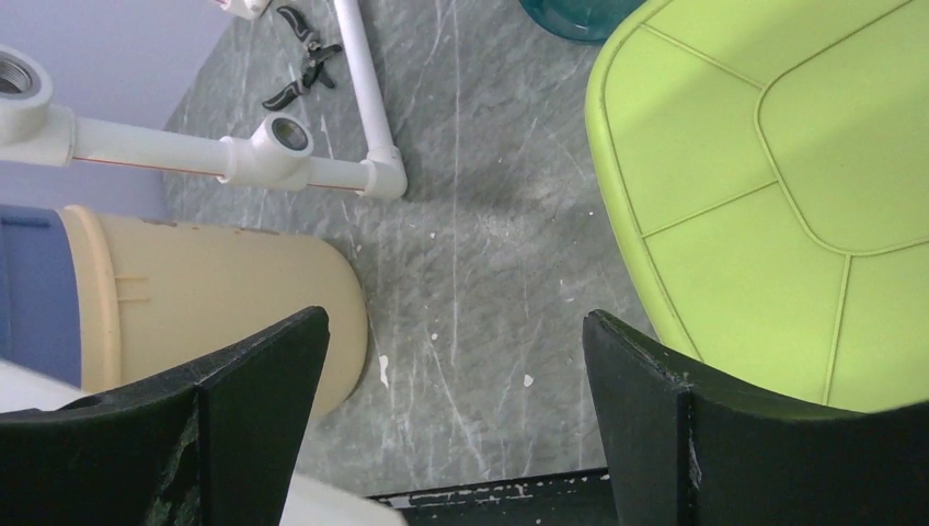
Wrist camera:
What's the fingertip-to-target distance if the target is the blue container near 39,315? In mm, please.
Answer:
About 304 mm from the blue container near 39,315.
